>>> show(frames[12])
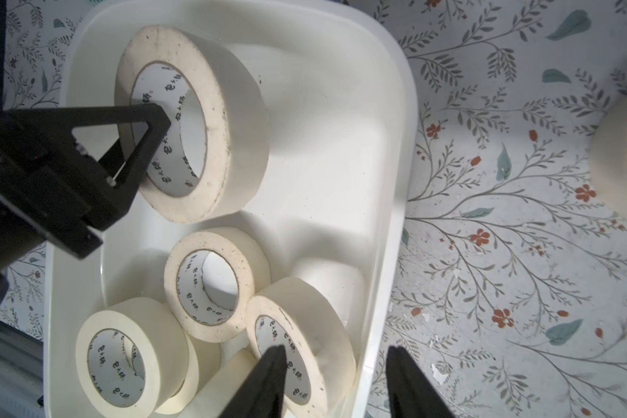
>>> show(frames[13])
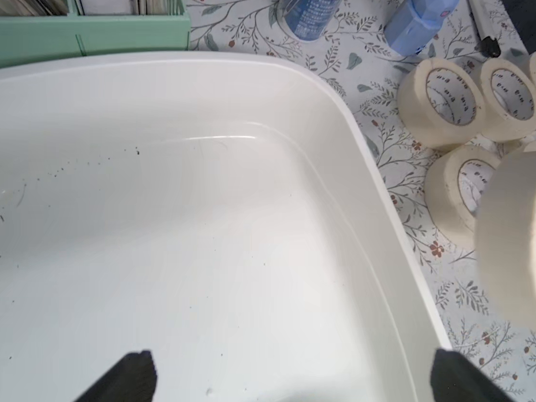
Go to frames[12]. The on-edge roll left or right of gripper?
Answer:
left
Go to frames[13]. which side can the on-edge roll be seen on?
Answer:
right
